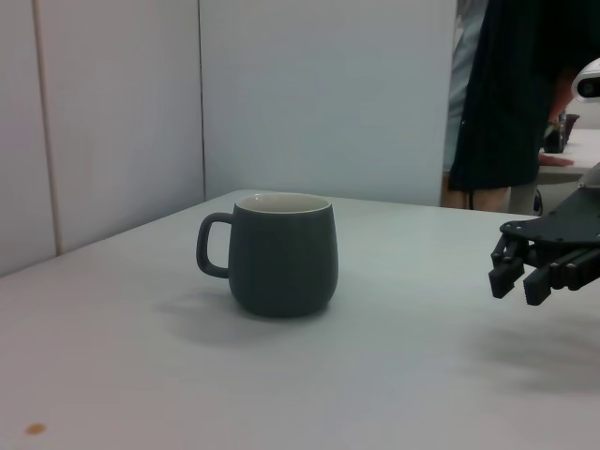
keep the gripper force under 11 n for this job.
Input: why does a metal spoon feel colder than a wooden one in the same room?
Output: metal conducts heat away from your hand faster than wood does.
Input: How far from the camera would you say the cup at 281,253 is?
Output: 44.5 cm
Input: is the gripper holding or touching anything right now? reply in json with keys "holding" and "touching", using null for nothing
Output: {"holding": null, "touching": null}
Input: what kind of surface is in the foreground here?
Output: a smooth white tabletop
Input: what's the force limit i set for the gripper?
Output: 11 n
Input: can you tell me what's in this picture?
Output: a dark grey mug sits on a white tabletop with pale panels behind it, black gripper fingers at the right edge and part of a person in the background.
